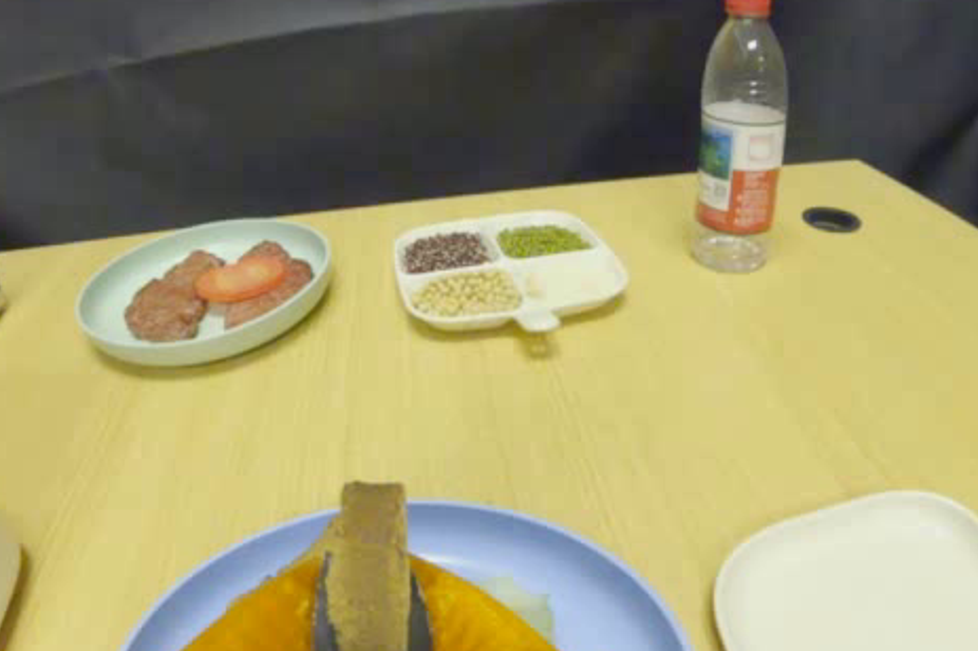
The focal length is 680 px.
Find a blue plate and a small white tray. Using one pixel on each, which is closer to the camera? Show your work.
Blue plate: at (617, 628), depth ~ 20.7 cm
Small white tray: at (579, 280), depth ~ 47.7 cm
Comparison: 20.7 < 47.7
Answer: blue plate
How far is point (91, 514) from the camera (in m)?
0.307
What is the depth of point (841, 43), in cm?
70.7
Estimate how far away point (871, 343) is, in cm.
36.4
